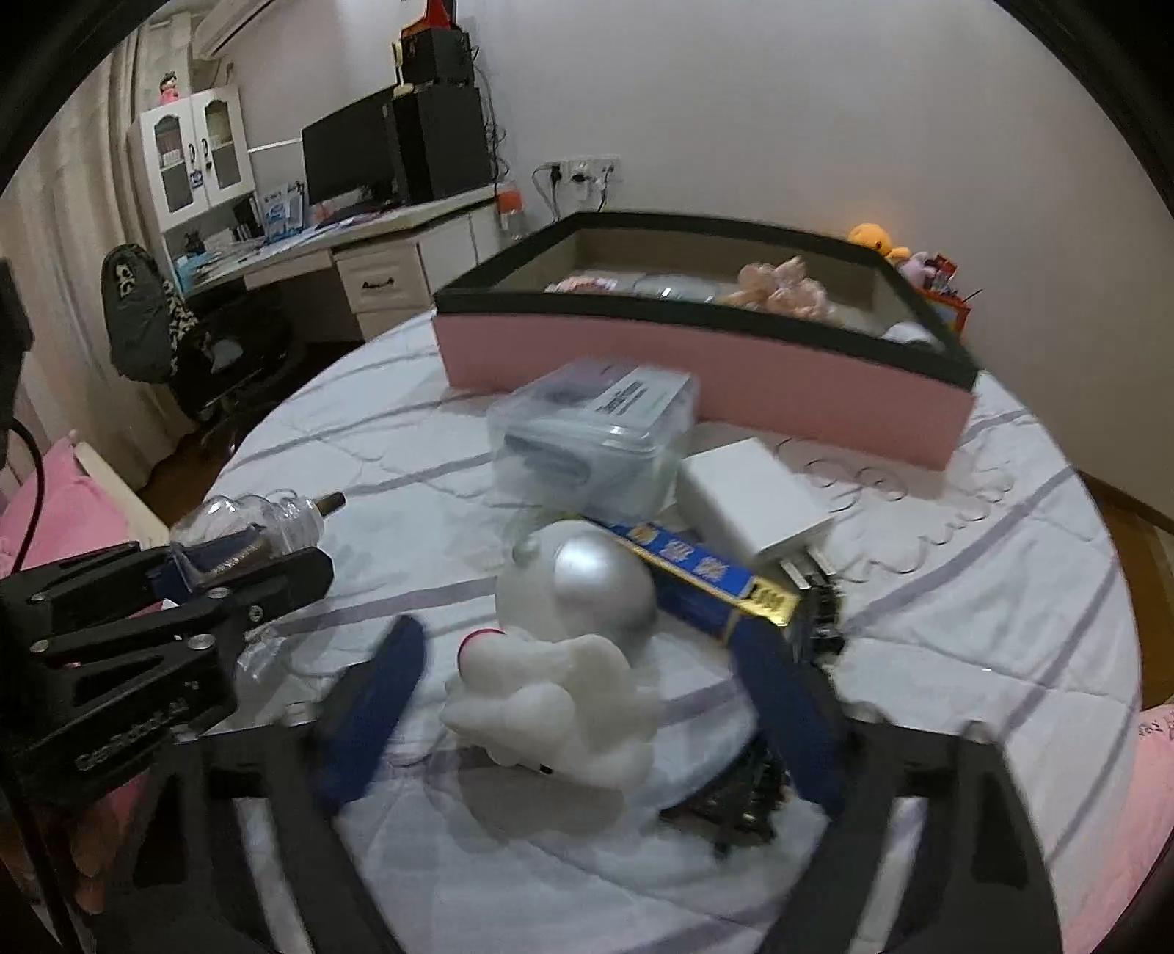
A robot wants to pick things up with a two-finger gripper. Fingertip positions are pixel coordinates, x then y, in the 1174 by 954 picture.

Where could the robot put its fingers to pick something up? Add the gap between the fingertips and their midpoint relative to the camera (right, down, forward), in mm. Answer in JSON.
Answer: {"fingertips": [[517, 817], [570, 650]], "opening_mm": 48, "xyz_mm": [-8, 58, 104]}

